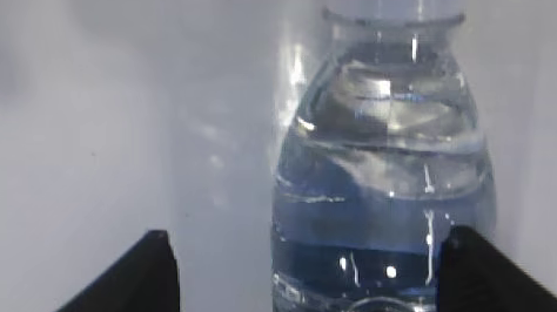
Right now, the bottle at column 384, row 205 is 0.030m from the gripper tips.
